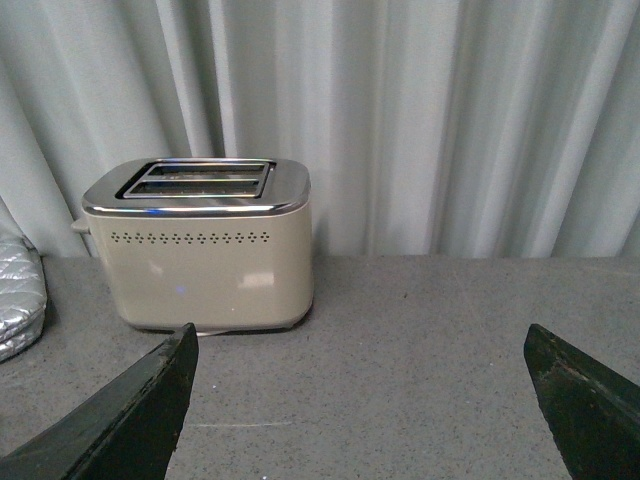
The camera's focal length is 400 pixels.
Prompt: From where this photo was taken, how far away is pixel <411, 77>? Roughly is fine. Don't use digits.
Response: five hundred forty-seven millimetres

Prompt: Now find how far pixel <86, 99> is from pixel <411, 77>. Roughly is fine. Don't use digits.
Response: four hundred forty-seven millimetres

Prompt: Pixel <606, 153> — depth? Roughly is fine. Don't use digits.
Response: five hundred ninety-seven millimetres

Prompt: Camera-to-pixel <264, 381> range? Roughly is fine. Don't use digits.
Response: four hundred thirty-eight millimetres

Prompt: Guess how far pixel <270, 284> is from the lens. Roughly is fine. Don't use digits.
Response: four hundred fifty-seven millimetres

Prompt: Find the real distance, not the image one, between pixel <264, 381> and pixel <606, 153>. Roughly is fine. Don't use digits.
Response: five hundred ninety-four millimetres

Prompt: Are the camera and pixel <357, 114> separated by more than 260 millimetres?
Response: yep

